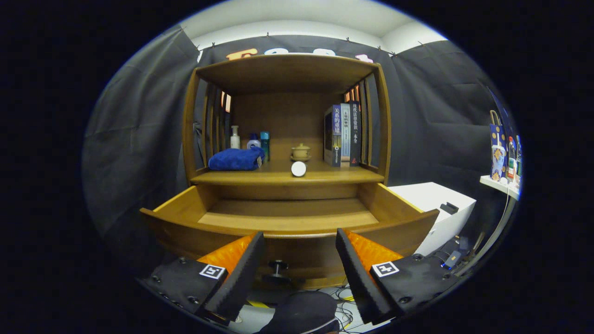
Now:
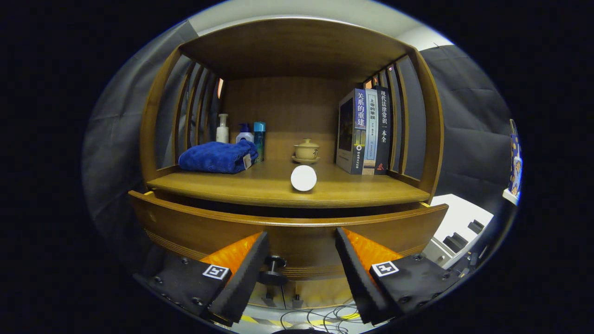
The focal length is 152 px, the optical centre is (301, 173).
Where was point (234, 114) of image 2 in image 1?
[242, 125]
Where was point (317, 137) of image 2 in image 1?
[309, 141]
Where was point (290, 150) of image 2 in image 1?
[288, 152]
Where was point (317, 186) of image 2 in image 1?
[307, 174]
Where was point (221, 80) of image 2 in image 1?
[229, 96]
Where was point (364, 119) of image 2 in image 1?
[340, 127]
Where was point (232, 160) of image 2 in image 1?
[251, 161]
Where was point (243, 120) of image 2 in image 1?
[251, 130]
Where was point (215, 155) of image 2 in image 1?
[239, 158]
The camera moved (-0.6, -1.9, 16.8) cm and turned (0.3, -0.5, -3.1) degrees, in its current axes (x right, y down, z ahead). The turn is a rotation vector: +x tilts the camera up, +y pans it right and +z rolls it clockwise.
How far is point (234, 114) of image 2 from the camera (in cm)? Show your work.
Same point in image 1: (242, 125)
Lens distortion: too large to triangulate
Depth ≈ 50.0 cm
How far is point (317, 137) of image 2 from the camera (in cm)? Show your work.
Same point in image 1: (309, 141)
Lens distortion: too large to triangulate
Depth ≈ 54.0 cm
